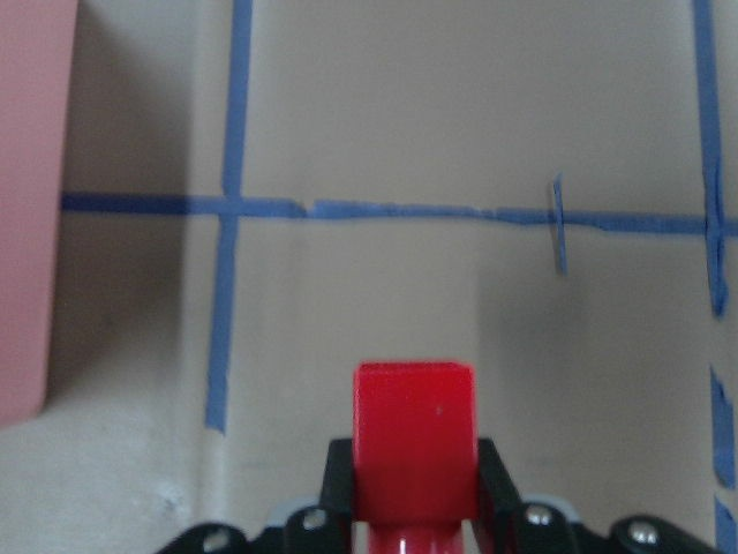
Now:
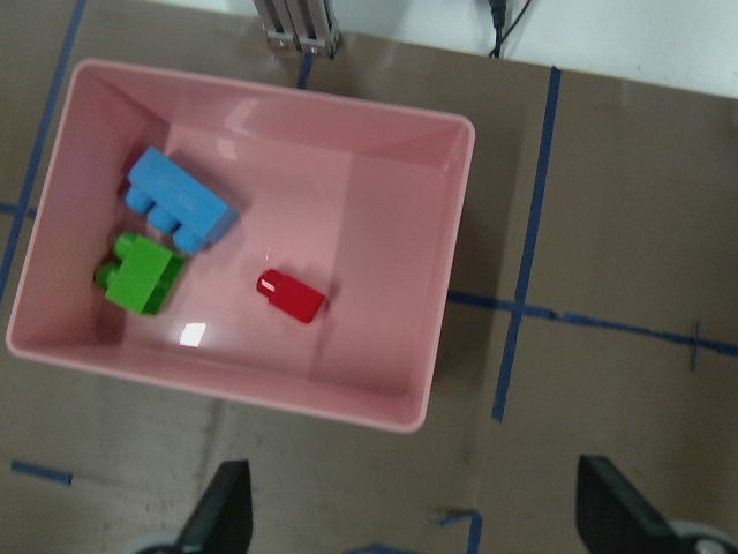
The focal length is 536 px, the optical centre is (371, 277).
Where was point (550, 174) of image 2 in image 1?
out of view
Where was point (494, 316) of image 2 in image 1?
[187, 229]
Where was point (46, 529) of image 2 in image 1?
out of view
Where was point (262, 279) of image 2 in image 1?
out of view
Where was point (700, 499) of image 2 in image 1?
[615, 508]
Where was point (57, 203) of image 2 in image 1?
out of view
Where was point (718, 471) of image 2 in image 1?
[639, 448]
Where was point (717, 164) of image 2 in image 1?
out of view
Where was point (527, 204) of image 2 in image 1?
[227, 24]
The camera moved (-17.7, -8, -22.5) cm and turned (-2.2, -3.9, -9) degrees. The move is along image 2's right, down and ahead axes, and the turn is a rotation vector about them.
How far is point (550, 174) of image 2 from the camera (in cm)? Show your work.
In image 1: out of view, so can't triangulate
Depth by eye ≈ 49.6 cm
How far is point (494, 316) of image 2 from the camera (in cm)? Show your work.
In image 1: (187, 229)
Lens distortion: small
Corrected for the turn = (187, 229) rotated by (2.2, 3.9, 9) degrees = (237, 184)
Parallax in x = 237 - 494 = -257 px
Pixels from centre = 237 - 371 = -134 px
Depth = (focal length · move right - pixels from centre · move ahead) / parallax = (536 · (-17.7) - (-134) · (-22.5)) / (-257) = (-9487.2 - 3015) / (-257) = -12502.2 / (-257) = 48.6 cm
